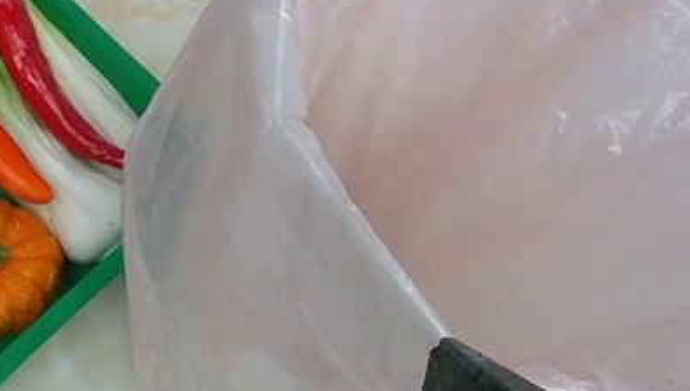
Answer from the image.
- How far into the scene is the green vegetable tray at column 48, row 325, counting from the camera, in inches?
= 14.7
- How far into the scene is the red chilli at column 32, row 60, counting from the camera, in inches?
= 16.5
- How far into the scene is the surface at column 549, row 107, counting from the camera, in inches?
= 14.6
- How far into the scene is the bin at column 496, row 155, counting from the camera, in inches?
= 15.4
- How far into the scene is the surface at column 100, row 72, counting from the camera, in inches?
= 18.5
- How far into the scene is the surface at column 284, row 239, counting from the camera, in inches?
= 9.1
